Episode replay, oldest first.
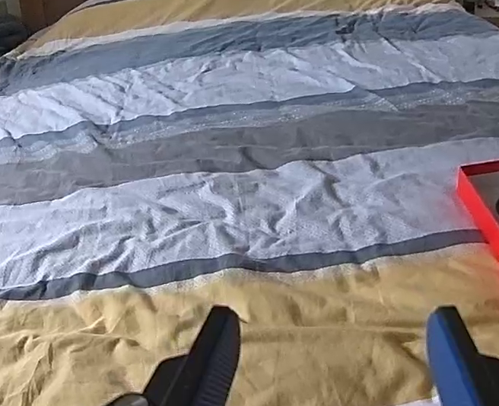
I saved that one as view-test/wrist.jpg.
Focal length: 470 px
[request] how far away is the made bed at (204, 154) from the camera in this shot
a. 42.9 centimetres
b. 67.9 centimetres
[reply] b
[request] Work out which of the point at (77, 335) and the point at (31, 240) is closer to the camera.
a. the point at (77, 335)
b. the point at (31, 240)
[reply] a
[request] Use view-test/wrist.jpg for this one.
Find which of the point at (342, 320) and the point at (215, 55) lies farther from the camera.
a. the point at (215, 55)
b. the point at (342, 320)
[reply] a
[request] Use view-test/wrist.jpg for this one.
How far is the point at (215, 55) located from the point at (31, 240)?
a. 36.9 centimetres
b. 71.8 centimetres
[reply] b
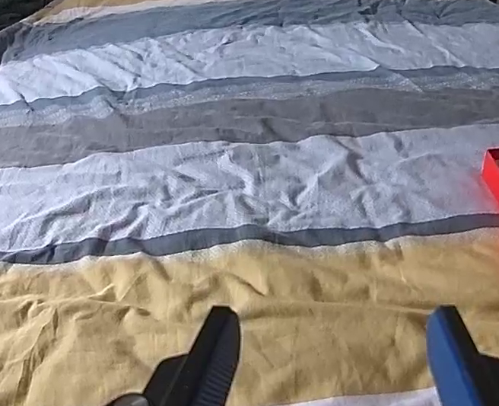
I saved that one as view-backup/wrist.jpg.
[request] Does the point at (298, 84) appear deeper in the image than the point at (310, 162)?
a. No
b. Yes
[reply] b
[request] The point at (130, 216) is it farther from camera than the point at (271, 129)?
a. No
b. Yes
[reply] a
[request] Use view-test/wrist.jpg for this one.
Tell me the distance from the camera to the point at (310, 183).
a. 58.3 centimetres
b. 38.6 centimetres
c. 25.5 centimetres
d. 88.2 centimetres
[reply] a
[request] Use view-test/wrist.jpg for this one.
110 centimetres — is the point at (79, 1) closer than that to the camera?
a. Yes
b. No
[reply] b
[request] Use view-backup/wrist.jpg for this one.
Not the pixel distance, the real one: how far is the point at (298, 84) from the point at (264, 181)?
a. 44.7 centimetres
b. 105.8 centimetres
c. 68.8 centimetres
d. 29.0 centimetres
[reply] d
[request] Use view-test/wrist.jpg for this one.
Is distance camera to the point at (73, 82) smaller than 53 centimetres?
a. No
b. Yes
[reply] a
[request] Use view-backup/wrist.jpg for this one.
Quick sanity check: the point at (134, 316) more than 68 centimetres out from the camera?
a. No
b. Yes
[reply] a
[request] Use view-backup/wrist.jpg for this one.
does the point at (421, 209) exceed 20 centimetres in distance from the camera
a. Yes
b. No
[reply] a
